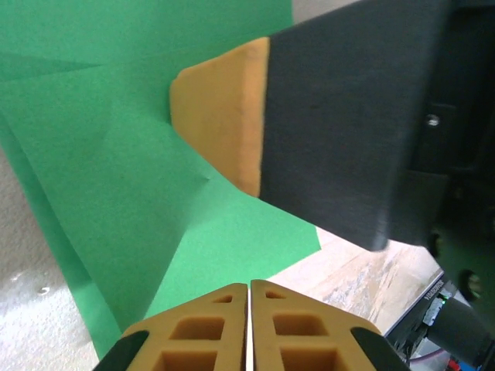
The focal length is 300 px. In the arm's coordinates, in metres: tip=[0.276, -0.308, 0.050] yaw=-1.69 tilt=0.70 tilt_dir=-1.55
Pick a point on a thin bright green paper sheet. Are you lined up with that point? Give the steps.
Thin bright green paper sheet: at (148, 231)
Going straight down, the gripper lands at: (192, 248)
Gap right in the picture ≈ -0.017 m
Gap up in the picture ≈ 0.012 m
Picture right, in the arm's axes = (cos(yaw), sin(yaw)) = (cos(-1.69), sin(-1.69)) = (-0.119, -0.993)
Picture up, in the arm's axes = (-sin(yaw), cos(yaw)) = (0.993, -0.119)
Move = gap right × picture right + gap up × picture up = -0.017 × (-0.119, -0.993) + 0.012 × (0.993, -0.119) = (0.014, 0.015) m
New position = tip + move = (0.276, -0.308) + (0.014, 0.015) = (0.290, -0.293) m
Length of the move = √(0.014² + 0.015²) = 0.021 m
Lined up (within 0.02 m)? 0.021 ≥ 0.02, so no
